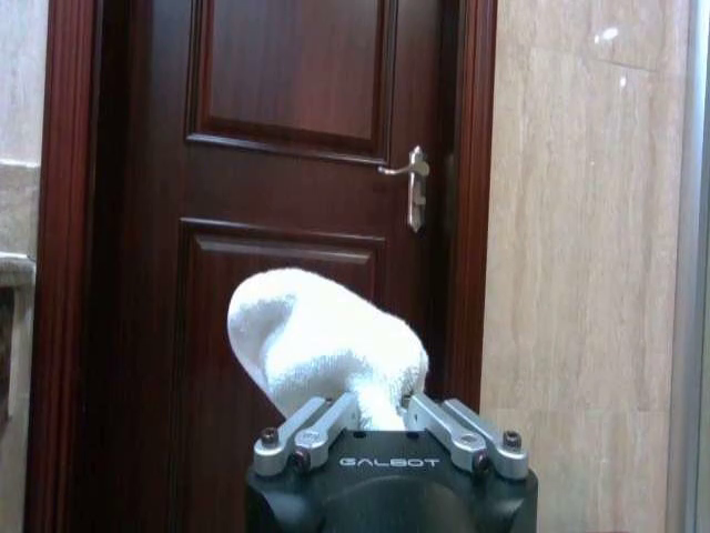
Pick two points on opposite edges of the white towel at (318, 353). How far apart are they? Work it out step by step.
Actual size ≈ 10.6 cm
Opposite edges: (230, 308), (402, 396)
Size in pixels = √((402 - 230)² + (396 - 308)²) = 193 px
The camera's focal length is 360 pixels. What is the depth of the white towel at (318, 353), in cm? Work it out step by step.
Distance from the camera = focal length · actual size / size in pixels = 360 · 10.6 / 193 = 19.8 cm
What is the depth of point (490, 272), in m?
0.758
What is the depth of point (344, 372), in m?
0.179
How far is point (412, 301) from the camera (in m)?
0.828
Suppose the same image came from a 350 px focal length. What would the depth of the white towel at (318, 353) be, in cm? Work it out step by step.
Distance from the camera = focal length · actual size / size in pixels = 350 · 10.6 / 193 = 19.2 cm
